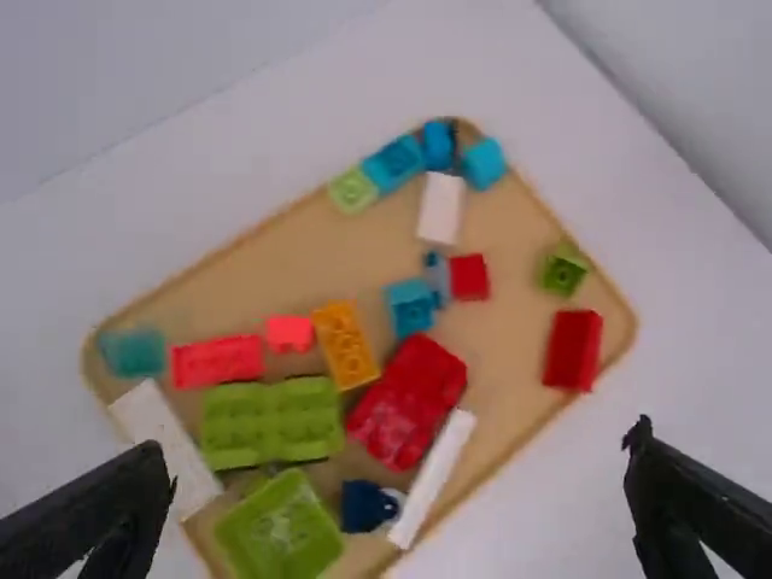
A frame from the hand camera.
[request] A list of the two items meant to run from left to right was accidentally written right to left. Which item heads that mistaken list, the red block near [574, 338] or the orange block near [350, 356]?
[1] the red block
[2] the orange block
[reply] [1]
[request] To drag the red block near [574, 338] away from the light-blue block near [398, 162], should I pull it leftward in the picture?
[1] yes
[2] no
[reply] [2]
